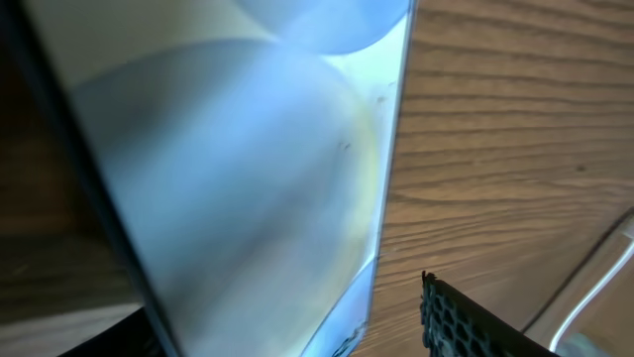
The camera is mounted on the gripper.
How big is the gap between the gripper tips and the phone? Use centimeters. Roughly is fine. Answer in a sentence. Answer: Measured from the fingertips, the phone is 6cm away.
